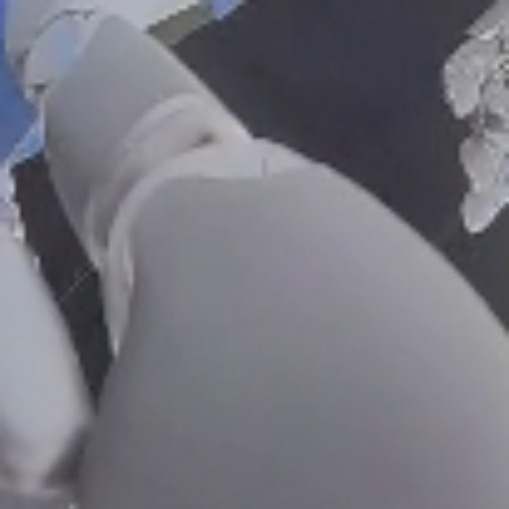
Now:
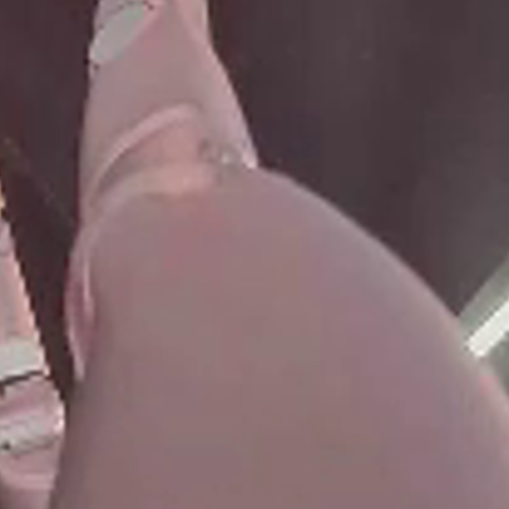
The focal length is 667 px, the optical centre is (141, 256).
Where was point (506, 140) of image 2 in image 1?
out of view
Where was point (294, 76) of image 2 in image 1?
[489, 261]
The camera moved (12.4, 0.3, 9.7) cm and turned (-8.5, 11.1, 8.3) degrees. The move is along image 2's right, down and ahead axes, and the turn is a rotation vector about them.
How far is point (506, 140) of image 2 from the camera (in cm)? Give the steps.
Same point in image 1: out of view, so can't triangulate
Estimated depth ≈ 112.3 cm
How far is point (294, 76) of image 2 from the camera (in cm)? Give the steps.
Same point in image 1: (489, 261)
Lens distortion: too large to triangulate
Estimated depth ≈ 104.9 cm
